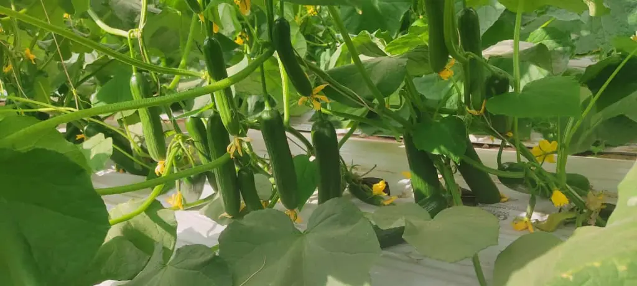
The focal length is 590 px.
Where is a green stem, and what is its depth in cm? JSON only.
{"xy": [165, 178], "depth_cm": 82.0}
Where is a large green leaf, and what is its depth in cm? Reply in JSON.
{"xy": [452, 233], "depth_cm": 76.0}
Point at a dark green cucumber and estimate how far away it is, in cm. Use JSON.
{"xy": [224, 170], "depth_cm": 92.9}
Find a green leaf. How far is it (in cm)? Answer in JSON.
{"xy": [540, 99], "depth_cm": 78.8}
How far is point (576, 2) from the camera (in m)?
0.899
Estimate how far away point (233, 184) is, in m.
0.948
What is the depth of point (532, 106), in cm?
77.8
